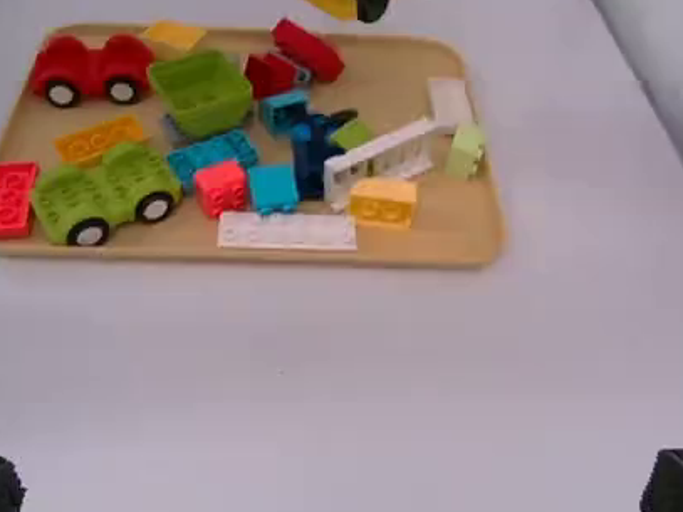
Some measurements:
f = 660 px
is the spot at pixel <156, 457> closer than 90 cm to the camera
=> Yes
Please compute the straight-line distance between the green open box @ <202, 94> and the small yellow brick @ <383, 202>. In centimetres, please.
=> 18
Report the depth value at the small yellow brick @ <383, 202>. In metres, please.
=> 0.47
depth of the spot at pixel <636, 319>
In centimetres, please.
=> 46
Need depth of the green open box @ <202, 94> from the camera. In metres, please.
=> 0.52
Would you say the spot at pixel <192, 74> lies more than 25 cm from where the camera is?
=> Yes
